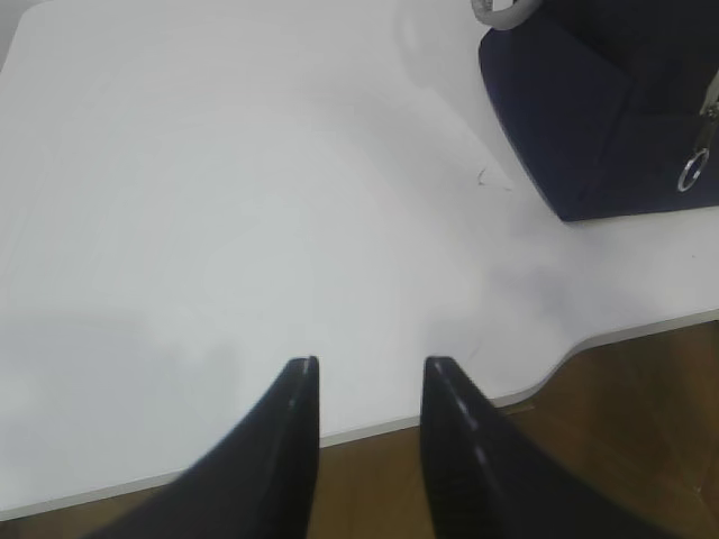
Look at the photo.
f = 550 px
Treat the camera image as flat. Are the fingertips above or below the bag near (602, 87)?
Below

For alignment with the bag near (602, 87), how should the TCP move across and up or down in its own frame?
139mm right / 46mm up

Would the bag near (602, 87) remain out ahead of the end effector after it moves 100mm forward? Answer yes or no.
Yes

